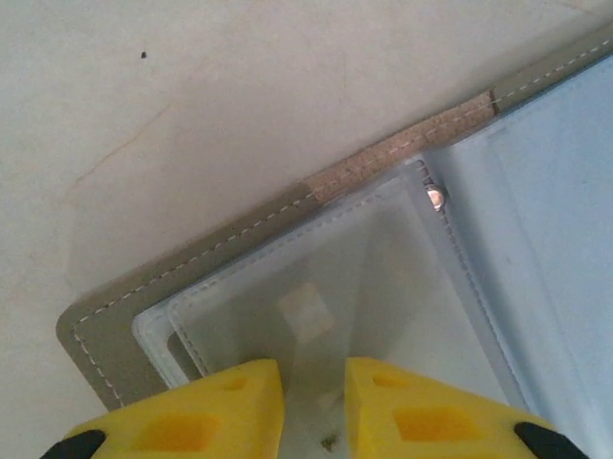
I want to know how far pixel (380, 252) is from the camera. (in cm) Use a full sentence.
The depth at pixel (380, 252) is 10.2cm.
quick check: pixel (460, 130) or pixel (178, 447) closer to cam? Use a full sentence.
Between pixel (460, 130) and pixel (178, 447), the one that comes first in depth is pixel (178, 447).
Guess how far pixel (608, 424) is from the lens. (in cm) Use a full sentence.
Measured from the camera, pixel (608, 424) is 11.6cm away.
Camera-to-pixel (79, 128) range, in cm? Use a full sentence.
Pixel (79, 128) appears at a camera distance of 8.7cm.
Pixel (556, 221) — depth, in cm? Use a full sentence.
Pixel (556, 221) appears at a camera distance of 10.5cm.
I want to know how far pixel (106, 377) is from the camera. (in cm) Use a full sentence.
From the viewpoint of this photo, pixel (106, 377) is 9.7cm away.
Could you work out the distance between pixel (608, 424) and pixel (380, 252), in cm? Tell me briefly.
Straight-line distance, pixel (608, 424) to pixel (380, 252): 7.5cm.
